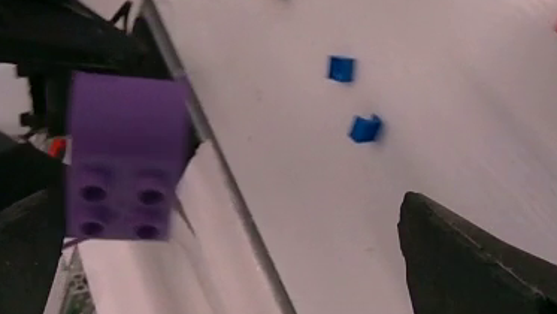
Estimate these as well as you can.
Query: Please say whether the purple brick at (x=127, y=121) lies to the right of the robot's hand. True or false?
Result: False.
